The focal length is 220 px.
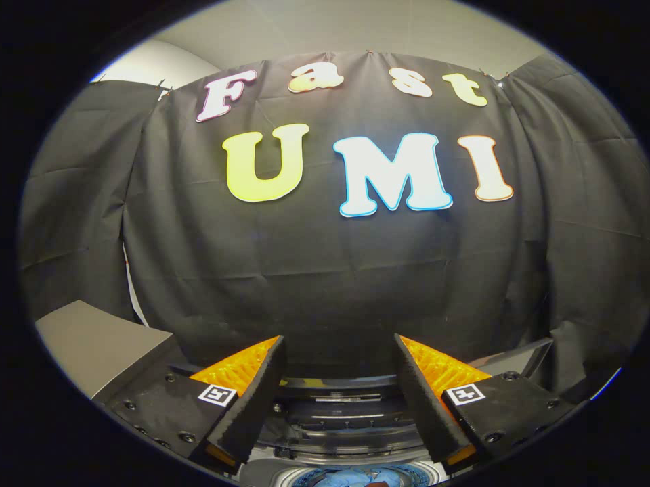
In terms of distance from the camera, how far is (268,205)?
67.4cm

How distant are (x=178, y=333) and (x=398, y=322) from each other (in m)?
0.832

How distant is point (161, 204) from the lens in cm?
65.6

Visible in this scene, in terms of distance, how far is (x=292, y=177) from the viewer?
665mm

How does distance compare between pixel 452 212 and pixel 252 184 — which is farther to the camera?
pixel 252 184

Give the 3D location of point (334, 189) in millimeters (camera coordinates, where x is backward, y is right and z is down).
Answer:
(-646, 25, -185)

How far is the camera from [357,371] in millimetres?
667

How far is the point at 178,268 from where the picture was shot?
67.3cm

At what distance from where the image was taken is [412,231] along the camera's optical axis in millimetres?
616

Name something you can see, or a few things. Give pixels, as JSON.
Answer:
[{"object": "dark slanted panel", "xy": [524, 355]}, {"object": "washing machine", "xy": [344, 433]}]

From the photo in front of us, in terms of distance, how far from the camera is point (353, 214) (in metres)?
0.636

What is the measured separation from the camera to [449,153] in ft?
1.954

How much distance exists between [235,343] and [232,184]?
2.115 feet

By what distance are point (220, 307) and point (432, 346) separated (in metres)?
0.761

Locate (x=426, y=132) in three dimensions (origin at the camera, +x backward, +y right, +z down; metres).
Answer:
(-0.606, 0.333, -0.441)

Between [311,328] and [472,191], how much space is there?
742 millimetres

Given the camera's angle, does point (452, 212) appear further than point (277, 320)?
No
